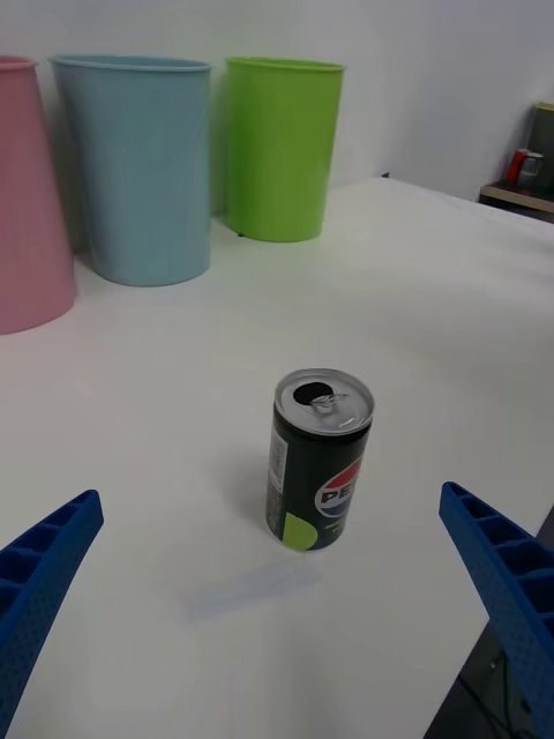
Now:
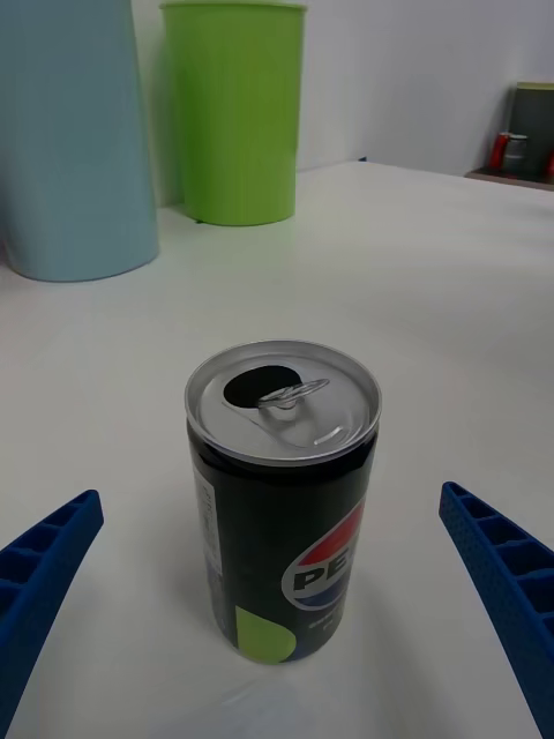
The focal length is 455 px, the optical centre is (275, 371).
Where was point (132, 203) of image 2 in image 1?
[196, 227]
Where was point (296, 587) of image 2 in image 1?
[322, 500]
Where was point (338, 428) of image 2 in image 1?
[352, 419]
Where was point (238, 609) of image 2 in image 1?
[287, 513]
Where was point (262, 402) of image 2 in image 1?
[313, 402]
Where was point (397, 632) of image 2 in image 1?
[375, 540]
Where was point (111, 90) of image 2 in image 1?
[190, 143]
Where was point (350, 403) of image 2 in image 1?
[358, 406]
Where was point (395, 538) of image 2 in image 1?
[379, 490]
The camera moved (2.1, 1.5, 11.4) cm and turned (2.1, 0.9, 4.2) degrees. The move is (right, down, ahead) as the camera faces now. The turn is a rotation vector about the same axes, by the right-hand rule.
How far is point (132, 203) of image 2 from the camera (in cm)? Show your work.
In image 1: (196, 227)
Lens distortion: small
With the camera's turn undone = (196, 227) rotated by (-2.1, -0.9, -4.2) degrees = (180, 251)
Shift in x = 180 - 132 = 48 px
Pixels from centre = 180 - 275 = -95 px
Depth = (focal length × move right - pixels from centre × move ahead) / shift = (455 × 2.1 - (-95) × 11.4) / 48 = (955.5 - (-1083)) / 48 = 2038.5 / 48 = 42.5 cm
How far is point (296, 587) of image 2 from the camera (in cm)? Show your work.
In image 1: (322, 500)
Lens distortion: small
With the camera's turn undone = (322, 500) rotated by (-2.1, -0.9, -4.2) degrees = (325, 514)
Shift in y = 514 - 587 = -73 px
Pixels from centre = 514 - 371 = 143 px
Depth = (focal length × move down - pixels from centre × move ahead) / shift = (455 × 1.5 - 143 × 11.4) / (-73) = (682.5 - 1630.2) / (-73) = -947.7 / (-73) = 13.0 cm
